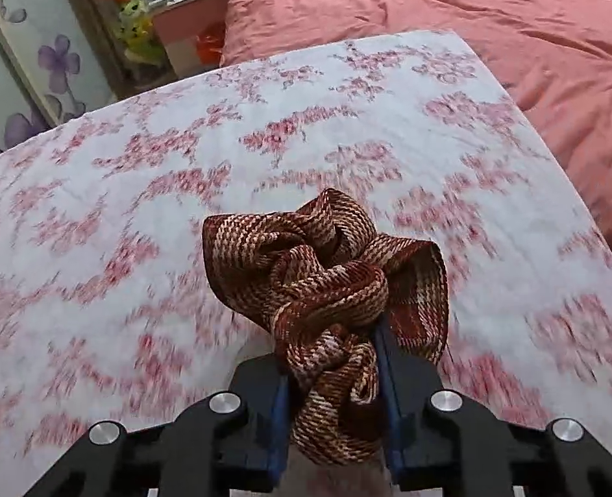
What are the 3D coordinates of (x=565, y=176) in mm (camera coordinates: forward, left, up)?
(172, -132, 36)

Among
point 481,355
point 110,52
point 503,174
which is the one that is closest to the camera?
point 481,355

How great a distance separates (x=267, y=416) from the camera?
0.08 m

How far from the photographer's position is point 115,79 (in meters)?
2.00

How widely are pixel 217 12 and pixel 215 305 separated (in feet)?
6.01

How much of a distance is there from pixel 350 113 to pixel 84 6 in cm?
224.5

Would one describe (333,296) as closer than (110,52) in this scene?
Yes

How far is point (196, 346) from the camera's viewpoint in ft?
0.53

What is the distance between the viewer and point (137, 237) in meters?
0.21

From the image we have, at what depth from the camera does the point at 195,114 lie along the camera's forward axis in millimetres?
274

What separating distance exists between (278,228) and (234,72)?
0.23 metres

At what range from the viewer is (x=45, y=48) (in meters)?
1.35

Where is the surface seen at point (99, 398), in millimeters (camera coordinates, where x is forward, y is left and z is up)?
(155, 94, -68)

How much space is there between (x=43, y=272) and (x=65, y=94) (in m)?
1.75

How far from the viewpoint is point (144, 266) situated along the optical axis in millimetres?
195

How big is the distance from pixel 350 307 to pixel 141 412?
0.355 feet

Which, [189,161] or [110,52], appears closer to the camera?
[189,161]

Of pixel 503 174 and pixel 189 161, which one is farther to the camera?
pixel 189 161

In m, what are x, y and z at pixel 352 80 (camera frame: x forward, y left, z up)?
(0.259, -0.031, 0.116)

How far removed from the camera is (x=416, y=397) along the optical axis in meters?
0.08

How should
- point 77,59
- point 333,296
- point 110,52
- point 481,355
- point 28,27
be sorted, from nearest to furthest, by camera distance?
1. point 333,296
2. point 481,355
3. point 28,27
4. point 77,59
5. point 110,52

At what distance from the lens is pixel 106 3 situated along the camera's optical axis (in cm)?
164.8

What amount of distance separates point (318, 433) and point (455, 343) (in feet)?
0.24
